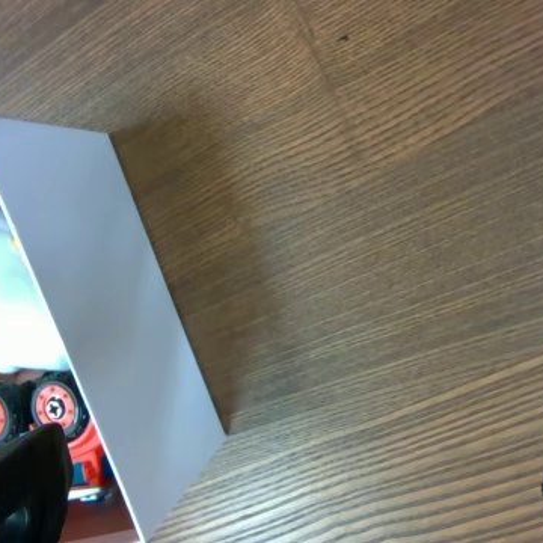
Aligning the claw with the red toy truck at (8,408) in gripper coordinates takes 15 centimetres left and 9 centimetres down.
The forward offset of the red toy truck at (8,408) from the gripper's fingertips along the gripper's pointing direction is 12 centimetres.
